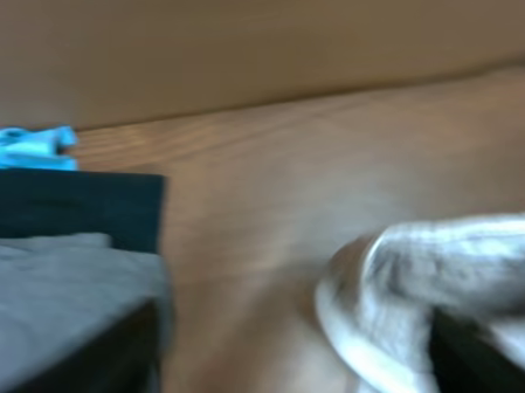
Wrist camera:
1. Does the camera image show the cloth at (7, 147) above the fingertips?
yes
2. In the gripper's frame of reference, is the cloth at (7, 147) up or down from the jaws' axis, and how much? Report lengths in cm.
4.9 down
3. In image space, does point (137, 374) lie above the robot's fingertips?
no
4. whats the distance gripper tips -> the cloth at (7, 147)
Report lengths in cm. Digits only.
36.5
